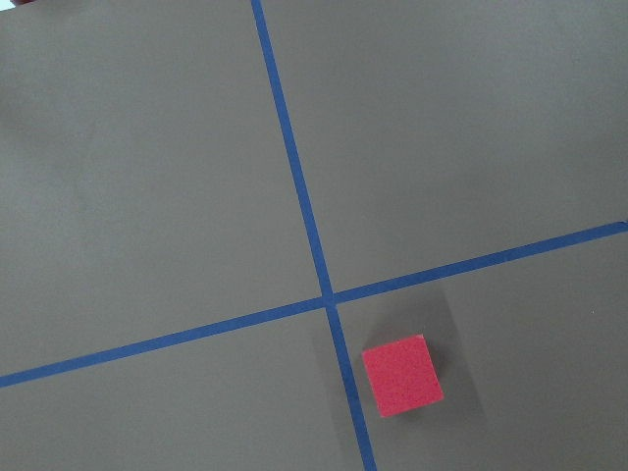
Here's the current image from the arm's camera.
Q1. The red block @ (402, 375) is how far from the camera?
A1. 34.3cm.

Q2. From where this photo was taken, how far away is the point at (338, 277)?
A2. 41.5cm.

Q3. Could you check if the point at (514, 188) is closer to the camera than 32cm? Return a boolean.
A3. False

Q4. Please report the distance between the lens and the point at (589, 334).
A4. 38.5cm.

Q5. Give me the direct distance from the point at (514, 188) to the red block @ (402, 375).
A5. 20.0cm.

